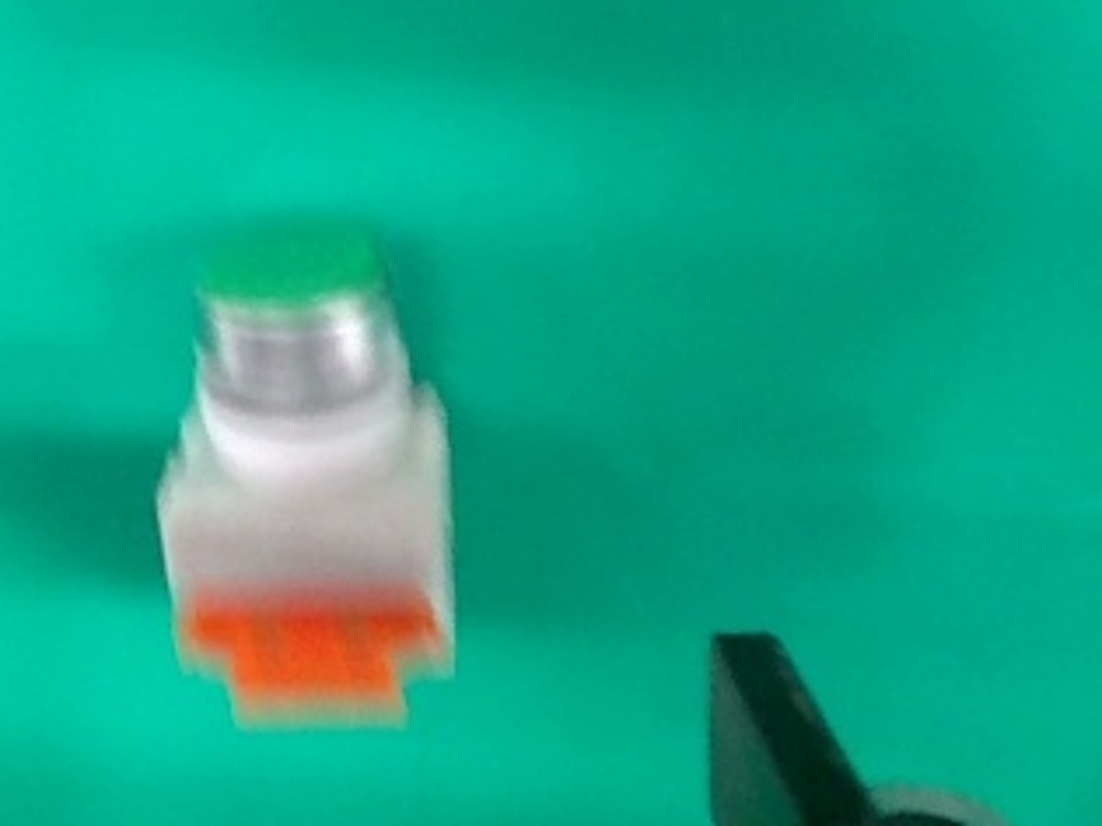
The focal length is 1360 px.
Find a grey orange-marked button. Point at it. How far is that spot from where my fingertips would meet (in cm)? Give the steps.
Where the fingertips would meet: at (327, 730), depth ≈ 16.4 cm
Grey orange-marked button: at (306, 467), depth ≈ 17.7 cm
Forward = object depth - fingertip depth = 17.7 - 16.4 = 1.3 cm
Right of the fingertips ≈ -0.4 cm
Down from the fingertips ≈ -3.0 cm
Distance = √(forward² + right² + down²) = √(1.3² + (-0.4)² + (-3.0)²) = 3.3 cm
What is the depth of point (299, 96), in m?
0.184
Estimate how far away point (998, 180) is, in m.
0.185
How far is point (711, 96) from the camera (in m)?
0.182
